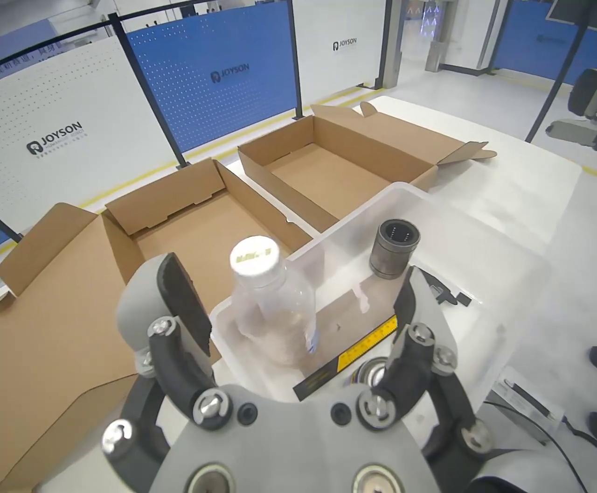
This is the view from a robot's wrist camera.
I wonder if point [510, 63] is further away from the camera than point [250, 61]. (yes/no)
yes
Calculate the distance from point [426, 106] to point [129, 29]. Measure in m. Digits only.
2.93
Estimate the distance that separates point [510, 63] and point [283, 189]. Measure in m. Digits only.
4.79
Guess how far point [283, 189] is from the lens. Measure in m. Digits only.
0.39
